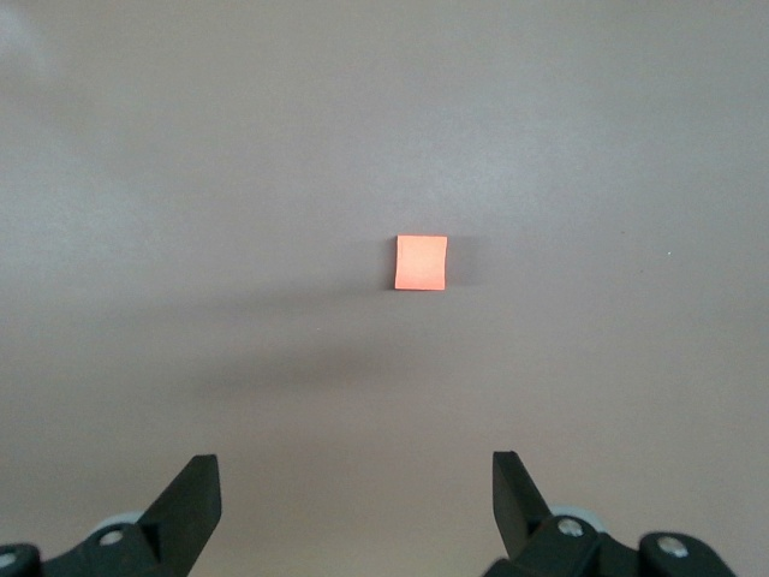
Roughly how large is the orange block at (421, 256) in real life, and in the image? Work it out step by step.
True size ≈ 6.3 cm
Edges: (420, 288), (422, 236)
Size in pixels = √((422 − 420)² + (288 − 236)²) = 52 px
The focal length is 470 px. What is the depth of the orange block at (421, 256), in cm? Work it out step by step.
Distance from the camera = focal length × true size ÷ size in pixels = 470 × 6.3 ÷ 52 = 56.9 cm
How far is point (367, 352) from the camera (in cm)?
63.1
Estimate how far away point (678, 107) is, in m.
0.569
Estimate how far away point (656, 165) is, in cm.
58.0
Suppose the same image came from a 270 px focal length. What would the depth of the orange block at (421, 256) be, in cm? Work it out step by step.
Distance from the camera = focal length × true size ÷ size in pixels = 270 × 6.3 ÷ 52 = 32.7 cm
